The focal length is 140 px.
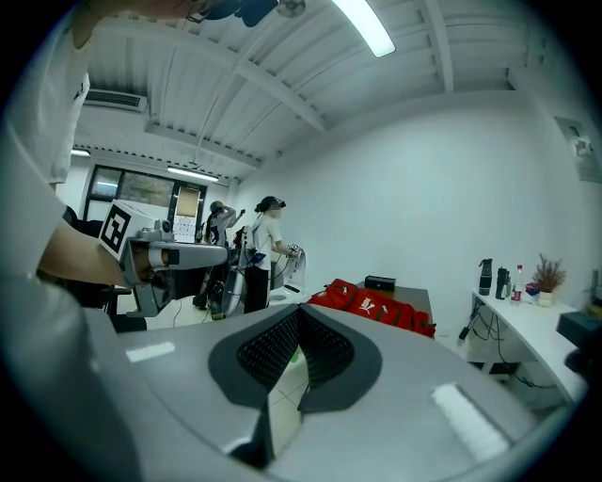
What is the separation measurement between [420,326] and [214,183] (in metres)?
4.675

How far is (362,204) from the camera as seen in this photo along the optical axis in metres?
1.329

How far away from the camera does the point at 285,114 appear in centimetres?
156.9

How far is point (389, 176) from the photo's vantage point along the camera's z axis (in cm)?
115.0

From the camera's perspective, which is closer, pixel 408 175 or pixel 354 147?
pixel 408 175

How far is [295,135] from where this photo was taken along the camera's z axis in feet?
6.478

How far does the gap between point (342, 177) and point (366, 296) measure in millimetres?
1333

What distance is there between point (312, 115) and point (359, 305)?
6.799 ft

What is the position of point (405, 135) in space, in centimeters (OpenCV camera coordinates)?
(100.7, -100.8, 101.7)

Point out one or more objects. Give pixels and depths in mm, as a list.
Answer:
- backpack (373, 305): 493 mm

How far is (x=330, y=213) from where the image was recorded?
1574mm

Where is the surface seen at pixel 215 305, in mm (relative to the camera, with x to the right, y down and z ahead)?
(-1100, 852, 1556)

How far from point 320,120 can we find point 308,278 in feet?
6.838

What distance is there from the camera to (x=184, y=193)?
304.9 cm

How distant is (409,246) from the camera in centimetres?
102.2

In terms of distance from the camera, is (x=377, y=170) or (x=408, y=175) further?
(x=377, y=170)

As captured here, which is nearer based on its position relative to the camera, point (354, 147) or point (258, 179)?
point (354, 147)

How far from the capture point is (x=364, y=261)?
128.2 cm
